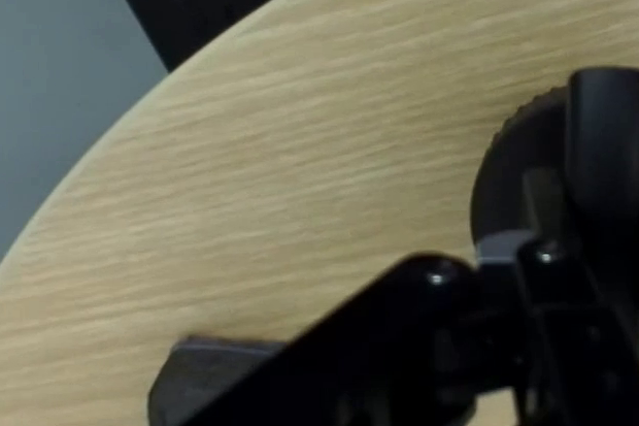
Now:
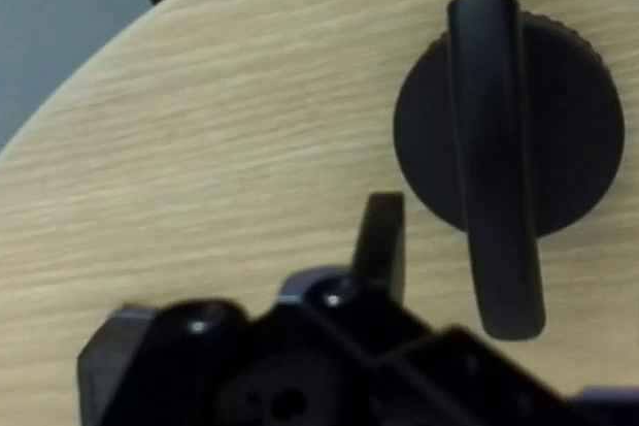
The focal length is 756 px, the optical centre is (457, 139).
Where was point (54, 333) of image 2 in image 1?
[109, 369]
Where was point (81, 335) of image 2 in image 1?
[140, 370]
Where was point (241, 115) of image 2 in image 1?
[314, 137]
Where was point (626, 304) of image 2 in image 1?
out of view
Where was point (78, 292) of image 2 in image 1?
[139, 324]
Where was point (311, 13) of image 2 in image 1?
[388, 34]
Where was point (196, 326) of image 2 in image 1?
on the gripper
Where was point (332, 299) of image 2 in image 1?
on the gripper
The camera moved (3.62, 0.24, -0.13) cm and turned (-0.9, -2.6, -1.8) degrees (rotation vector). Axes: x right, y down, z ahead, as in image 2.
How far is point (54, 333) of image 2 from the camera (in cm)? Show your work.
Match in image 1: (109, 369)
Lens distortion: small
With the camera's turn undone = (109, 369) rotated by (0.9, 2.6, 1.8) degrees = (145, 341)
Disparity in x = 145 - 54 = 91 px
Pixels from centre = 145 - 457 = -312 px
Depth = (focal length · move right - pixels from centre · move ahead) / disparity = (756 · 3.62 - (-312) · (-0.13)) / 91 = (2736.72 - 40.56) / 91 = 2696.16 / 91 = 29.6 cm
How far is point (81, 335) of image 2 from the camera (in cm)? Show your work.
Match in image 1: (140, 370)
Lens distortion: small
With the camera's turn undone = (140, 370) rotated by (0.9, 2.6, 1.8) degrees = (174, 344)
Disparity in x = 174 - 81 = 93 px
Pixels from centre = 174 - 457 = -283 px
Depth = (focal length · move right - pixels from centre · move ahead) / disparity = (756 · 3.62 - (-283) · (-0.13)) / 93 = (2736.72 - 36.79) / 93 = 2699.93 / 93 = 29.0 cm
